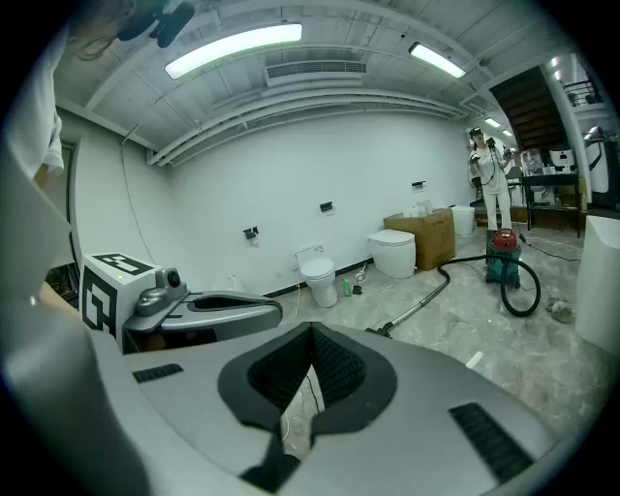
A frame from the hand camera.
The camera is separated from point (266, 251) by 2.1 m.
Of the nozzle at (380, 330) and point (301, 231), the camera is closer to the nozzle at (380, 330).
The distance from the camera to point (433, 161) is 2.2 m.
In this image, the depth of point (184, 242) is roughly 1.9 m.
